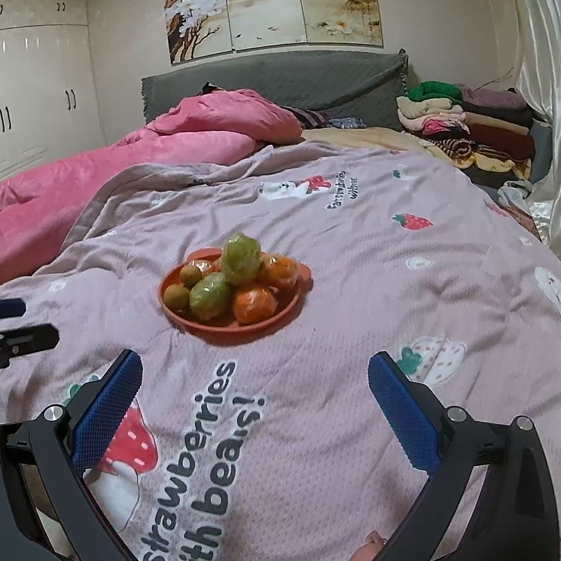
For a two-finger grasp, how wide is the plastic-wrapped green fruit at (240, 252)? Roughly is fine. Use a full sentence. The width across the plastic-wrapped green fruit at (240, 252) works out to 0.04 metres.
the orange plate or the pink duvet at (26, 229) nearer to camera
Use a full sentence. Of the orange plate and the pink duvet, the one in front from the camera's view is the orange plate.
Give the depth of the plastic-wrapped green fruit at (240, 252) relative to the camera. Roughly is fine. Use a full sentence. In camera coordinates, the plastic-wrapped green fruit at (240, 252) has a depth of 0.26 metres.
